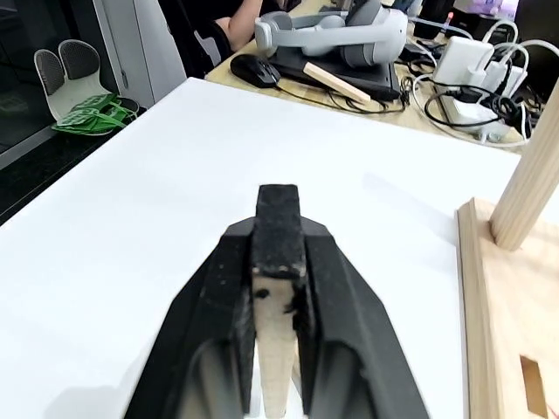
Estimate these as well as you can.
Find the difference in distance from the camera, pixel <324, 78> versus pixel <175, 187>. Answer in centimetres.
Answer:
19.2 centimeters.
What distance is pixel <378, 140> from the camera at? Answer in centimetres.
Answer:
40.3 centimeters.
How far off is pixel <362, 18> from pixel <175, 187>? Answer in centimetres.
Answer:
47.0 centimeters.
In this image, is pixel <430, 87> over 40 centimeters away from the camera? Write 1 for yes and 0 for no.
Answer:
1
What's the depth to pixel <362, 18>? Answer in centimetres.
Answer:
48.9 centimeters.
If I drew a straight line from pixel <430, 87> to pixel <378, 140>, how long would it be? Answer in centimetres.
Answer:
29.4 centimeters.
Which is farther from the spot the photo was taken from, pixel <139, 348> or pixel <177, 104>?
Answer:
Pixel <177, 104>.
